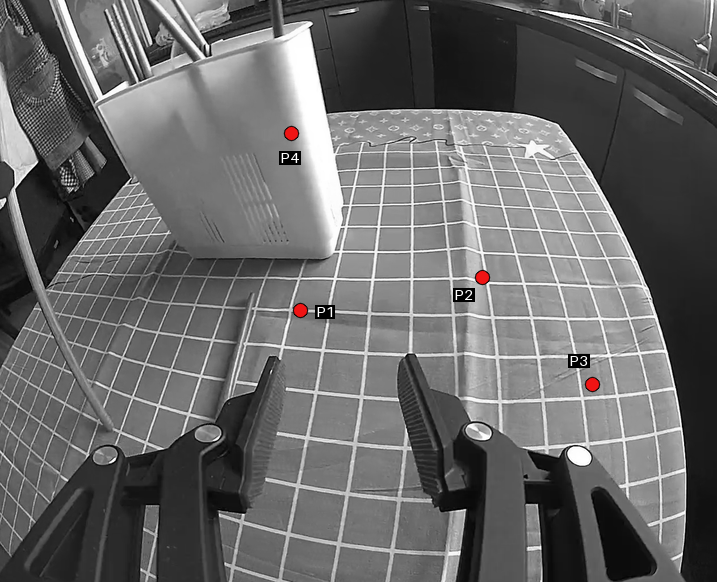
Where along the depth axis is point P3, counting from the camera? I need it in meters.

0.169

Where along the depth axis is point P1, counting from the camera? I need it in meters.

0.230

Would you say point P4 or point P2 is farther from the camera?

point P2

